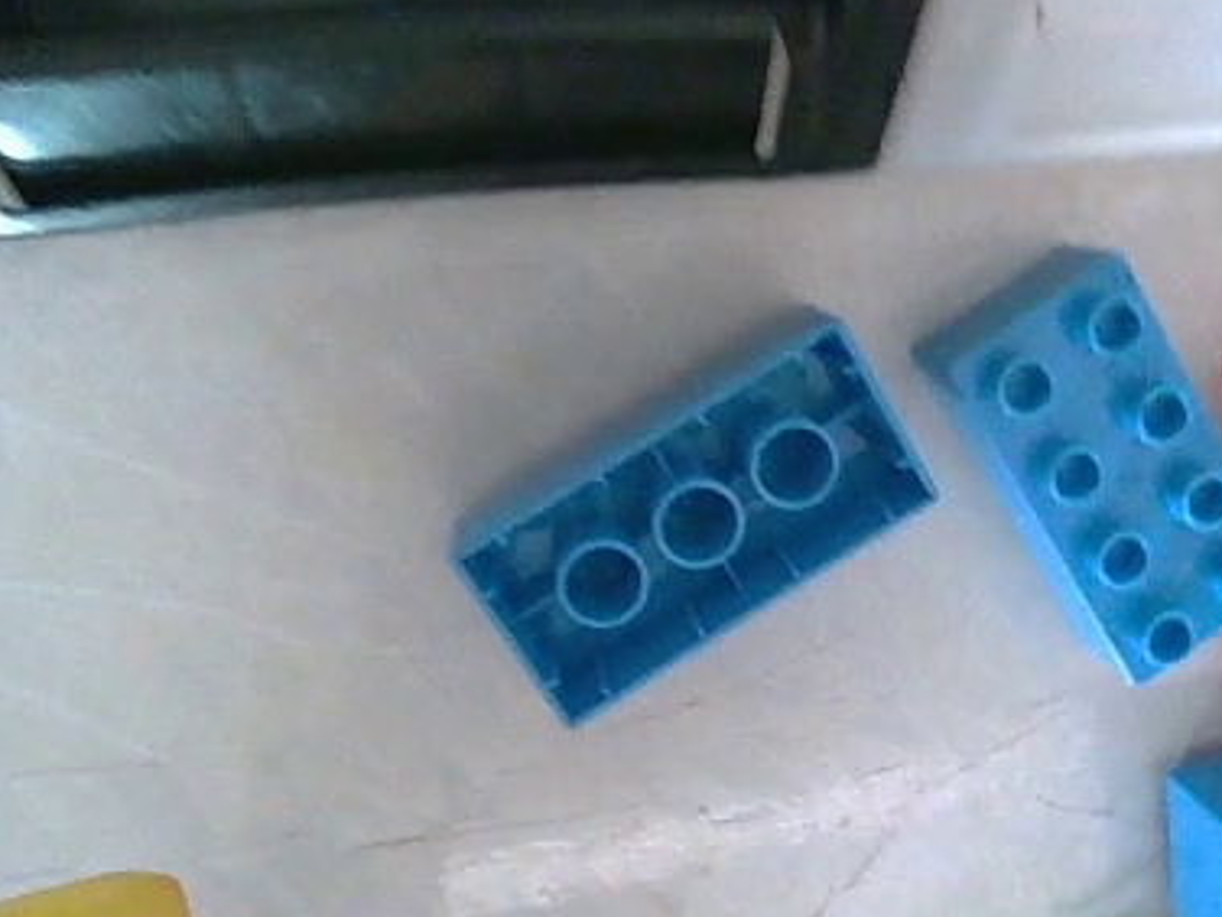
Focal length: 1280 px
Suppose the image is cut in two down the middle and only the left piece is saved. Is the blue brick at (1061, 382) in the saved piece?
no

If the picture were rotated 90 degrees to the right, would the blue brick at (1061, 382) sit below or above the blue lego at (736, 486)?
below

